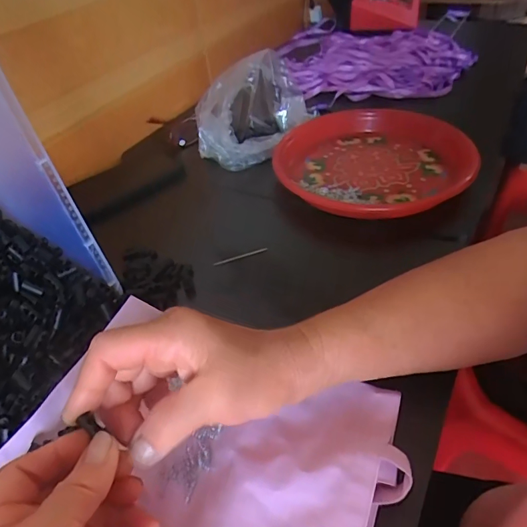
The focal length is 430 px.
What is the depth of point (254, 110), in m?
0.523
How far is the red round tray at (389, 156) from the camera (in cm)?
52.9
